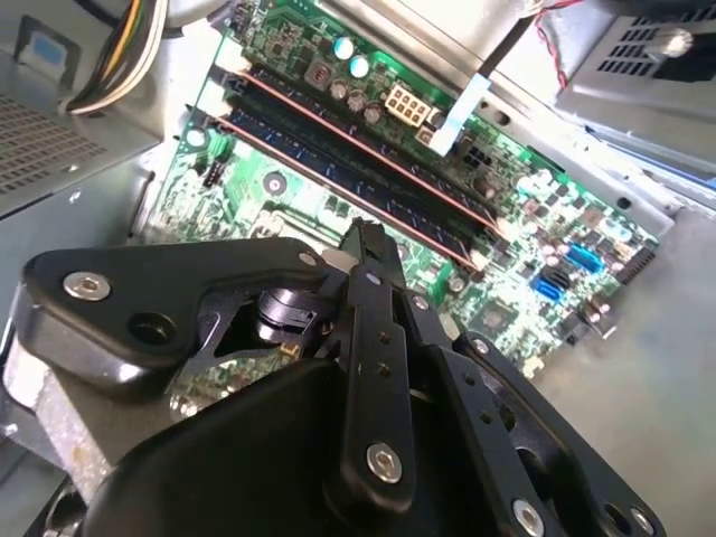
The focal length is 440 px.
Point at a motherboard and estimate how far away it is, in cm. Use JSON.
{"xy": [309, 133], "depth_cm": 20.9}
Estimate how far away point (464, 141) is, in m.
0.21
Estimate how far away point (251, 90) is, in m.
0.19
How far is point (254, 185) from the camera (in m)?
0.23
